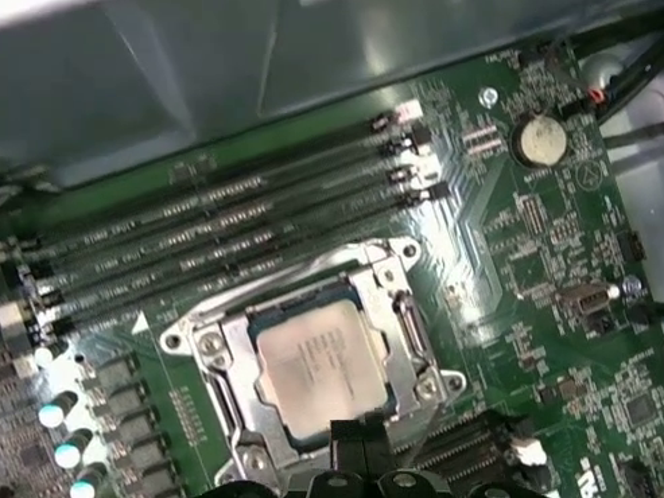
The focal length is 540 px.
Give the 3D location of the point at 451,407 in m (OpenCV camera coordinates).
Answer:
(0.047, 0.062, 0.213)

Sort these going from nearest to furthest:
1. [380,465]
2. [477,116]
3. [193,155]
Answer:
1. [380,465]
2. [193,155]
3. [477,116]

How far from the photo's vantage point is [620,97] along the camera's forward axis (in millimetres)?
232

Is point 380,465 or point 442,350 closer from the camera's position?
point 380,465

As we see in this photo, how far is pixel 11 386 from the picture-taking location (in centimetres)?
18.4

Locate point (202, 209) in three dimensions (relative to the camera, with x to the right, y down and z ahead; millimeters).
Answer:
(-46, -14, 191)

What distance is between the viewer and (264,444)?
0.646 ft

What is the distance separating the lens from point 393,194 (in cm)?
20.3

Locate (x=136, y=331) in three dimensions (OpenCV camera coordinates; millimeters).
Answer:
(-70, 29, 191)

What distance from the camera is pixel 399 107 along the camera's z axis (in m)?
0.19

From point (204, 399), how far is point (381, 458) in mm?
87

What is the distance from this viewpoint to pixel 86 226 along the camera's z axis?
185 mm

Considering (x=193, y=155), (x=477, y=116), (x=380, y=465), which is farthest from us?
(x=477, y=116)

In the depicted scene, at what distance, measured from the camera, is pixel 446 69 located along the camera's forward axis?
0.683 ft

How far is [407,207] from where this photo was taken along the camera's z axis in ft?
0.67

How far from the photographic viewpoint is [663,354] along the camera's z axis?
220mm

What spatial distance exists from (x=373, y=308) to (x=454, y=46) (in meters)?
0.10

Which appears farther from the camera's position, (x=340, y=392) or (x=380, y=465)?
(x=340, y=392)

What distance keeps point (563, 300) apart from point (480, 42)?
108mm

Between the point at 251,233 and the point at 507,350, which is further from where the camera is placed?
the point at 507,350

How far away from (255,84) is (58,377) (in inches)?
4.93

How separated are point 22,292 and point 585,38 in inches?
9.70

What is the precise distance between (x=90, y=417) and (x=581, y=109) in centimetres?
21.7
